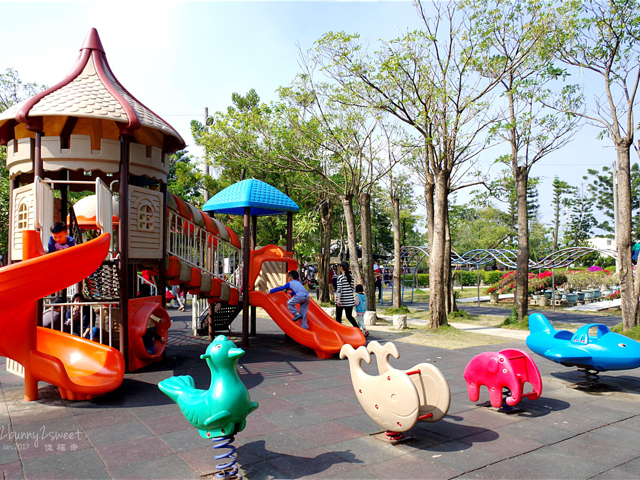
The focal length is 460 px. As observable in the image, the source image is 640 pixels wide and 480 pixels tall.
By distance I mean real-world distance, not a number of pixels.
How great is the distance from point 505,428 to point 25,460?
481 cm

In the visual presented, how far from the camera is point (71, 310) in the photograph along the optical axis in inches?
281

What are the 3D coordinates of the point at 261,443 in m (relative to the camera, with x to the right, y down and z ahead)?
(-0.58, 2.02, 4.57)

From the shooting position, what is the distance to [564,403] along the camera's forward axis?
624 cm

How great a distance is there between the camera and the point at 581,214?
61084mm

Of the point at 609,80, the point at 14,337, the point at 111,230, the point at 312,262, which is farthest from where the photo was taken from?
the point at 312,262

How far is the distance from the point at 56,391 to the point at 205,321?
5428 mm

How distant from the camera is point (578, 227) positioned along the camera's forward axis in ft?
200

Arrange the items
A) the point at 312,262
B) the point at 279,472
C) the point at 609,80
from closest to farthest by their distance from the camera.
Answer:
the point at 279,472 < the point at 609,80 < the point at 312,262

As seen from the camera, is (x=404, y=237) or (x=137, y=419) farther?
(x=404, y=237)

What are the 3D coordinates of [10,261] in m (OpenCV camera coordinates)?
(-4.89, 0.34, 7.17)

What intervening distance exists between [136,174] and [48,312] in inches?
109

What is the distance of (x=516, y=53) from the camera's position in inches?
531

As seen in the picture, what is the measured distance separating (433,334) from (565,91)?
860cm

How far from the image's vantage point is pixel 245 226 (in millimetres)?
10257

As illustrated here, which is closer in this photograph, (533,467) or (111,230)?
(533,467)

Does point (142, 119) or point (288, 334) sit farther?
point (288, 334)

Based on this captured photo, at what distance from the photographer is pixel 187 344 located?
34.3 feet

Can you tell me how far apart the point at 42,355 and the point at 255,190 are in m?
5.92

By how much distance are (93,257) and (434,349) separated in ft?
24.1

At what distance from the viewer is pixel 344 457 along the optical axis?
426 cm

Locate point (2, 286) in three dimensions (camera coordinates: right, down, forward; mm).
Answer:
(-3327, 484, 4740)

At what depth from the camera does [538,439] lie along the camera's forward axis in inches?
190
